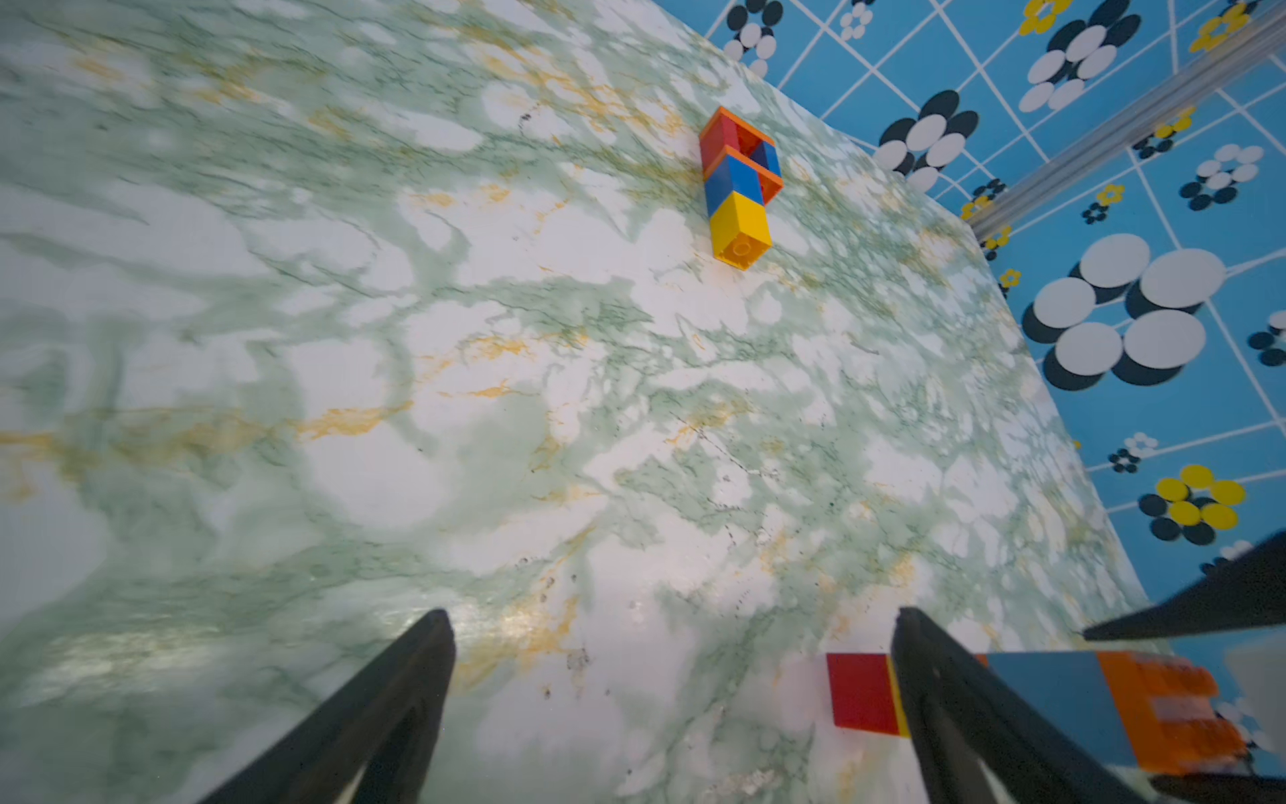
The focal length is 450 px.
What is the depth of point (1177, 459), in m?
0.613
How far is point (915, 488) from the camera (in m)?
0.372
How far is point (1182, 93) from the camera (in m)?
0.650
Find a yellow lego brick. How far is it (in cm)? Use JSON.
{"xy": [739, 222], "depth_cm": 33.4}
